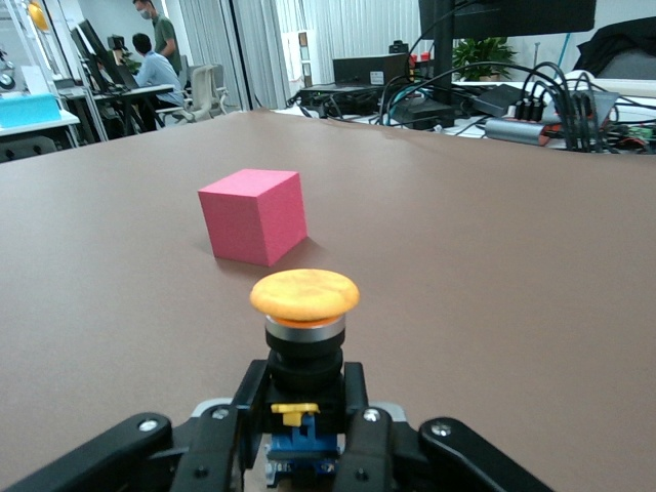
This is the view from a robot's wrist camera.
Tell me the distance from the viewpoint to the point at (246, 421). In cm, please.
12.3 cm or so.

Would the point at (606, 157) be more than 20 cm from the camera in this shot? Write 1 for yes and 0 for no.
1

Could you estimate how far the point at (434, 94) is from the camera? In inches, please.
It's 33.4 in away.

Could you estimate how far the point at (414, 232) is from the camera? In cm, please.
Estimated at 34.1 cm.

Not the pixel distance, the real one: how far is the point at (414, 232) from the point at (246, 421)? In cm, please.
Roughly 24.9 cm in a straight line.

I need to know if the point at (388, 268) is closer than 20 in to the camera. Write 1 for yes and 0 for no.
1

